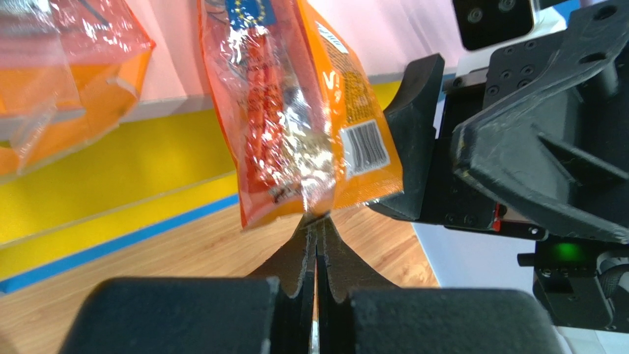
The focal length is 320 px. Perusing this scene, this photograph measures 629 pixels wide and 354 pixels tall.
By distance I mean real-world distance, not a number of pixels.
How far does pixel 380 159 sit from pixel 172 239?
424 mm

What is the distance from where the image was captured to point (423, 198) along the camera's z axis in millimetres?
172

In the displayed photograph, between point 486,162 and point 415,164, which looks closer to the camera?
point 486,162

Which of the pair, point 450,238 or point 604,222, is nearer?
point 604,222

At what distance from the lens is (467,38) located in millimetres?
199

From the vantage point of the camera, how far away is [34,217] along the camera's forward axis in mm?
170

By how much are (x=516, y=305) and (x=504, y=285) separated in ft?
2.823

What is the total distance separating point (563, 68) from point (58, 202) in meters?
0.247

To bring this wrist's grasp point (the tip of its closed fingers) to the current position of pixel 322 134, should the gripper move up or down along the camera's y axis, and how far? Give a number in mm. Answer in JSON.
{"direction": "up", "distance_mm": 35}

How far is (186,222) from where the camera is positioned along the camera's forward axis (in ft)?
1.589

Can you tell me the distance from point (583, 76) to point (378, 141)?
0.233ft

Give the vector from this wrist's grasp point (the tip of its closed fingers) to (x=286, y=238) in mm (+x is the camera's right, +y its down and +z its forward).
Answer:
(-58, 88, 434)

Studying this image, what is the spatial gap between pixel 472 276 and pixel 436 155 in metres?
0.734

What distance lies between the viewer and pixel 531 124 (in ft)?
0.314

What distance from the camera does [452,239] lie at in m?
0.783

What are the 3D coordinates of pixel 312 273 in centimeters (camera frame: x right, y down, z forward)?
(-0.2, 2.3, 8.1)

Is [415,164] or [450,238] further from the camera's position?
[450,238]

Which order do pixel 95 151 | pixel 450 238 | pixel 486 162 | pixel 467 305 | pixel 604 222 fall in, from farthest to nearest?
pixel 450 238
pixel 95 151
pixel 604 222
pixel 486 162
pixel 467 305

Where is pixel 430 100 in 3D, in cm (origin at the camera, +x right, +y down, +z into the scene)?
(6.0, -4.3, 17.2)

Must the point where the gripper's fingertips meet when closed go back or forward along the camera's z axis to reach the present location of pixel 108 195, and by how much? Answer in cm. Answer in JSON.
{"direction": "forward", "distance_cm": 4.0}

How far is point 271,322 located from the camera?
0.032 m

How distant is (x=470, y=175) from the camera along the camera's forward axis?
0.083m

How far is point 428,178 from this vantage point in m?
0.174

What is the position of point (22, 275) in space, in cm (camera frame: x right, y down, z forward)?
(-32.8, 10.6, 35.0)

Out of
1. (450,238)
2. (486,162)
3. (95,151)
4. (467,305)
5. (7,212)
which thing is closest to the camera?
(467,305)

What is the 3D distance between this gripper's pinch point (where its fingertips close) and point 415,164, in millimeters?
60

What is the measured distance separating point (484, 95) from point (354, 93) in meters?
0.103
